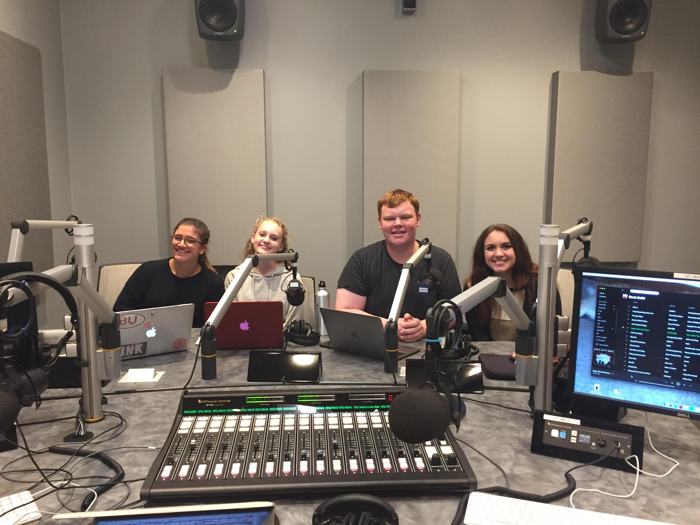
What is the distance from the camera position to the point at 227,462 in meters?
1.06

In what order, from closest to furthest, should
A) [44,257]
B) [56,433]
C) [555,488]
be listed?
[555,488]
[56,433]
[44,257]

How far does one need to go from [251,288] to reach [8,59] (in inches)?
73.0

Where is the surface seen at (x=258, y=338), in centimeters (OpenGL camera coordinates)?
(-36, -30, -202)

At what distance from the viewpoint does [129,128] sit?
347 centimetres

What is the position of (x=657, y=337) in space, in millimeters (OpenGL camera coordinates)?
(717, -174, -1187)

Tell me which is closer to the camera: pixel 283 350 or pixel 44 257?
pixel 283 350

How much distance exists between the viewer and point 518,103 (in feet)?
11.7

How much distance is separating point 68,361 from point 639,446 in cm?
167

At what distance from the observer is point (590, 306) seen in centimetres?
125

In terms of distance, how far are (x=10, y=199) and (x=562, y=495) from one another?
3.03 metres

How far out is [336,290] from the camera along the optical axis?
354 centimetres

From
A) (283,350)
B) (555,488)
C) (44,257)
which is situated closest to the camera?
(555,488)

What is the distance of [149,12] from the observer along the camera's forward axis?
3373 mm

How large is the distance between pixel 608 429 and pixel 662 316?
0.29 meters

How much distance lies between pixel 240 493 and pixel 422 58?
3.21m

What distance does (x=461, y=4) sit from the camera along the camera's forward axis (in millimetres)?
3477

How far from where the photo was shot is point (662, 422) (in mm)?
1376

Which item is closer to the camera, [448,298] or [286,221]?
[448,298]

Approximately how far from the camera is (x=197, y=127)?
3.38 m

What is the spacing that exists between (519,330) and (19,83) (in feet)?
10.0

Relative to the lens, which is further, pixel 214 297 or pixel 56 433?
pixel 214 297

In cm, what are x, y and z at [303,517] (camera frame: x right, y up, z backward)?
(-9, -47, -94)
